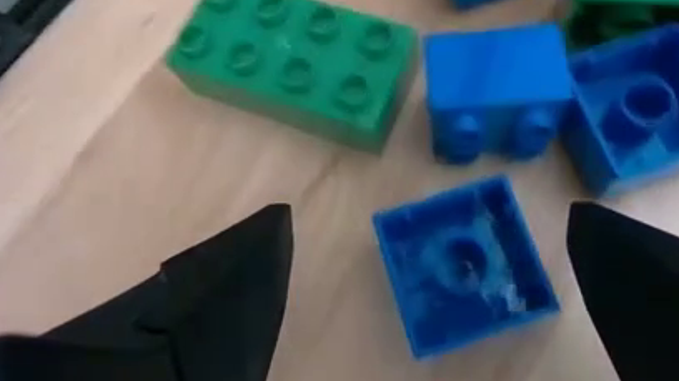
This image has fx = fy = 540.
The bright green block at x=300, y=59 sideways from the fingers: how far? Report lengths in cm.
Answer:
Left by 3.2 cm
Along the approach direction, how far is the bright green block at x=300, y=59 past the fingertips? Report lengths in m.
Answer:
About 0.040 m
